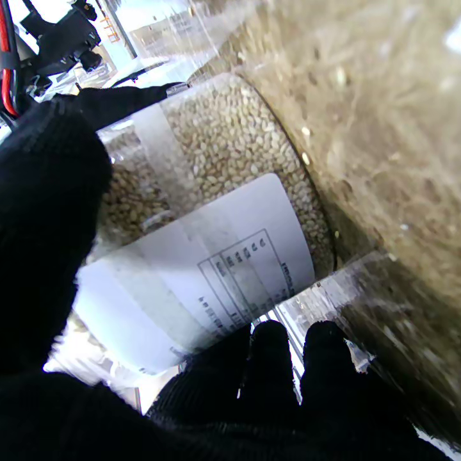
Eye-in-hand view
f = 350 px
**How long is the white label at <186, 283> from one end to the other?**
Around 6.1 centimetres, longest side.

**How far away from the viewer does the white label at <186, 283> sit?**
I'd estimate 8.9 centimetres.

